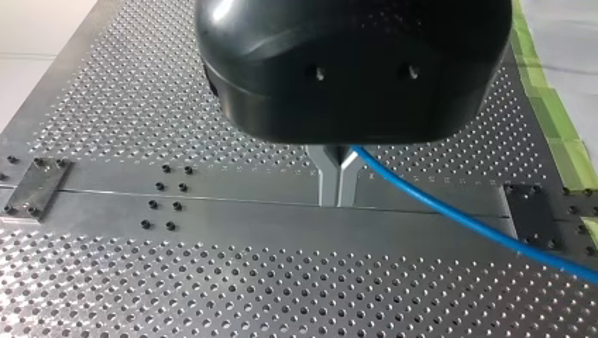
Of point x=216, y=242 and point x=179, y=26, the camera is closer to point x=216, y=242.
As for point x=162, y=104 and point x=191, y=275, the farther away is point x=162, y=104.
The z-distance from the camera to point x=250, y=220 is 0.526 m.
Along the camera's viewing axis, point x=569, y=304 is 0.463 m out.
